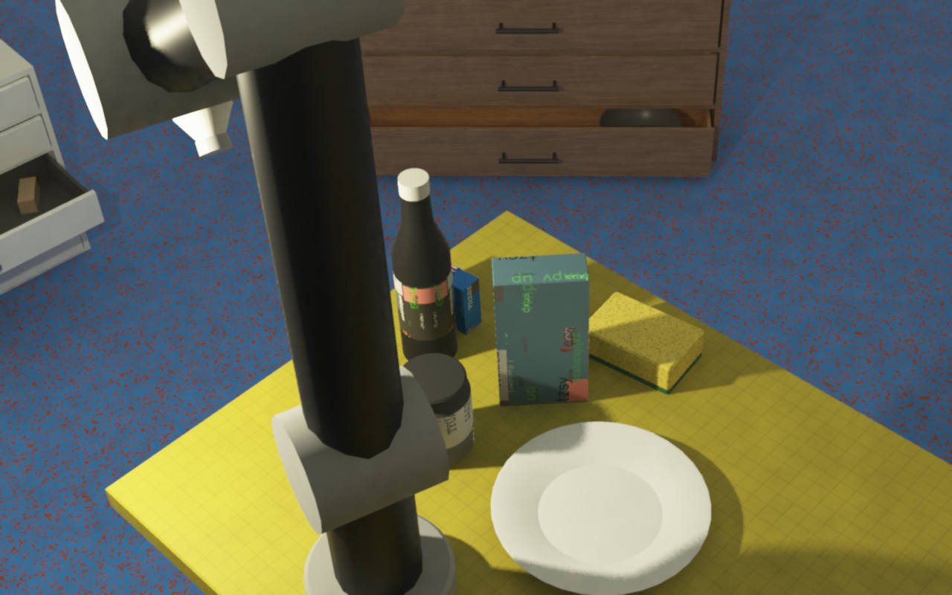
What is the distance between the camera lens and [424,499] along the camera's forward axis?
131.1cm

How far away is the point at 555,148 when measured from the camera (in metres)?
3.118

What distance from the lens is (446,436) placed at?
4.278 feet

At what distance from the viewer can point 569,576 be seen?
4.007 feet

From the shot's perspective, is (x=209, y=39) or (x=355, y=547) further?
(x=355, y=547)

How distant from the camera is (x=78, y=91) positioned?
11.694ft

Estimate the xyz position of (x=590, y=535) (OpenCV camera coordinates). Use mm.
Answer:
(107, 222, 1265)

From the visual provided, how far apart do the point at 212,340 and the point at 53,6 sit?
5.076 feet

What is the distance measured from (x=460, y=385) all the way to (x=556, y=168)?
191.9 centimetres

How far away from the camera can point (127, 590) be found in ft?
7.833

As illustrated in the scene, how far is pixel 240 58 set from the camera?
2.547ft

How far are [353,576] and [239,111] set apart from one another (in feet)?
8.053

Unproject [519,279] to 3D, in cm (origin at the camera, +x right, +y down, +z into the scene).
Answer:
(4.1, -1.7, 128.5)

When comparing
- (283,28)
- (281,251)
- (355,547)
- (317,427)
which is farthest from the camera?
(355,547)

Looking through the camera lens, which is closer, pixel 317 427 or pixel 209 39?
pixel 209 39

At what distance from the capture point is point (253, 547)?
1279 millimetres

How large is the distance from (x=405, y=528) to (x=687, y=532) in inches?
10.98
